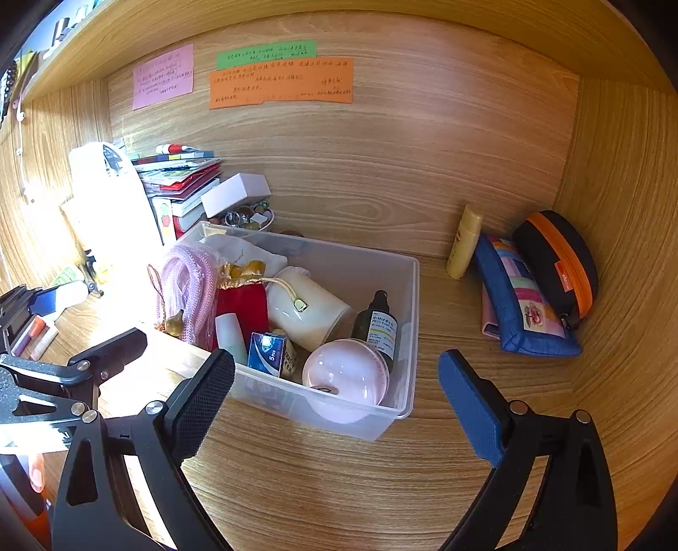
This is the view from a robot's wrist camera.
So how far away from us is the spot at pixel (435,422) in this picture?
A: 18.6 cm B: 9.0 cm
A
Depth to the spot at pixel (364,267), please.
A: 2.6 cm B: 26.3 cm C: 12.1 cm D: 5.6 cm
B
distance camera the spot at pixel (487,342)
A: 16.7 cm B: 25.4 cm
B
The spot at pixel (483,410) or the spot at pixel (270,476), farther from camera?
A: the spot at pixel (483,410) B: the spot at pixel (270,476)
B
